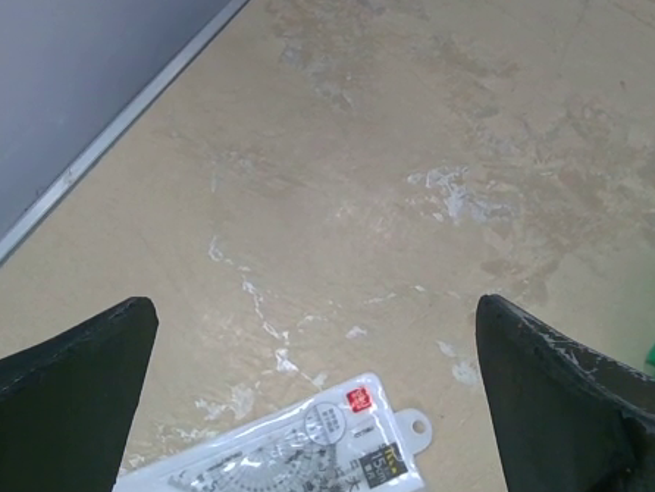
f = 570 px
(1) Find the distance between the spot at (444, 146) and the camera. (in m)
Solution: About 0.411 m.
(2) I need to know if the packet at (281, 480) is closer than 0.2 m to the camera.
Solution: No
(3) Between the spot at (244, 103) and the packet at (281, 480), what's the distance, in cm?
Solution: About 25.7 cm.
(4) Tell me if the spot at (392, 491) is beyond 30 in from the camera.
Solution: No
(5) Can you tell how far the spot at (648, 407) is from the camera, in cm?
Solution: Somewhere near 7.7 cm.
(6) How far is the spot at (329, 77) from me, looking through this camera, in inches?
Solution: 16.8 in from the camera.
